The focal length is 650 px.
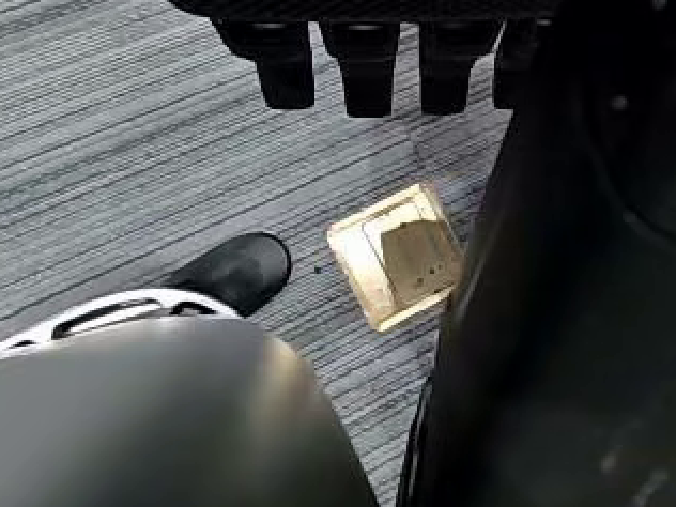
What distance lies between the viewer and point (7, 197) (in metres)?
0.592

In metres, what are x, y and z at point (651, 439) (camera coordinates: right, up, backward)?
(0.030, -0.018, -0.061)

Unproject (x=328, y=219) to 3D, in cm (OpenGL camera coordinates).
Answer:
(-0.7, 3.3, -61.2)

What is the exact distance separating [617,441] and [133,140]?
590 mm

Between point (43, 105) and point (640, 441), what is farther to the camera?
point (43, 105)

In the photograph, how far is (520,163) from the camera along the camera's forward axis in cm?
6.1

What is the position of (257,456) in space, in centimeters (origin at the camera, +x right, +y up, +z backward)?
(-1.0, -2.7, -9.3)

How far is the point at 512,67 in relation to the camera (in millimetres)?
130

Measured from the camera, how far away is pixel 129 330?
117 mm

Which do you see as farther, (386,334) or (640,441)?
(386,334)

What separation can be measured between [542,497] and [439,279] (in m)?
0.549

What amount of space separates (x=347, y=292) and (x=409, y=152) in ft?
0.482

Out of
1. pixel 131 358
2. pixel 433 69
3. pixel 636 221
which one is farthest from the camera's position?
pixel 433 69

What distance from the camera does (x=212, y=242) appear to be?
23.69 inches

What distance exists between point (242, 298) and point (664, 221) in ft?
1.789

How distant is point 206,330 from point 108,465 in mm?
31

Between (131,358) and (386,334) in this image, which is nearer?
(131,358)

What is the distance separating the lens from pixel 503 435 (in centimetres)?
6.9

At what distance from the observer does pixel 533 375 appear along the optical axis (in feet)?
0.209

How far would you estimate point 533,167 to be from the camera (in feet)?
0.194

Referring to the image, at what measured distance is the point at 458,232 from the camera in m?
0.622

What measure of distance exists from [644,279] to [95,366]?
0.081 m

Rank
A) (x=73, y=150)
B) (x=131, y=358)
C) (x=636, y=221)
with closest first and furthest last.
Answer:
(x=636, y=221)
(x=131, y=358)
(x=73, y=150)
